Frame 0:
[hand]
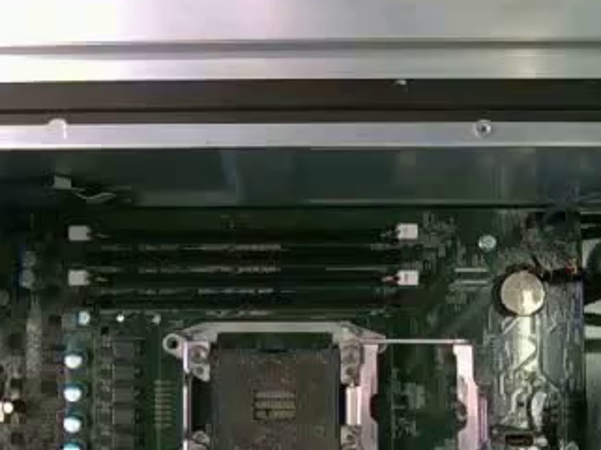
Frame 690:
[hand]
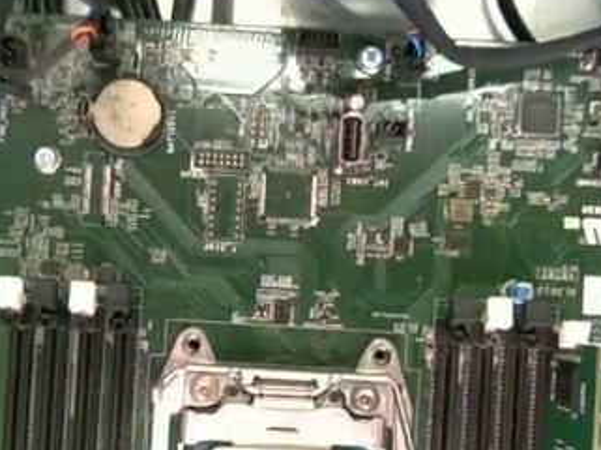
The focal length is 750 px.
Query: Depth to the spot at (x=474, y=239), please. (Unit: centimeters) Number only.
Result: 22.4
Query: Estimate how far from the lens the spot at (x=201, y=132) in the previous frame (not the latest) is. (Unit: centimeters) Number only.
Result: 20.1
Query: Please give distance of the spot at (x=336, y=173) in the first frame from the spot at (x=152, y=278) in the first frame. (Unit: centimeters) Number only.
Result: 10.8
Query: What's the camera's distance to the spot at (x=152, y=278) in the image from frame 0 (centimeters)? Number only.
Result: 34.2
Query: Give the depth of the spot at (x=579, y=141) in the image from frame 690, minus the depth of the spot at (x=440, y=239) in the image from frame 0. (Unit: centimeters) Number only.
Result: -12.1
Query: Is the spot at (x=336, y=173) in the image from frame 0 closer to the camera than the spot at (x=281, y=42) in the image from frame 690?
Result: No
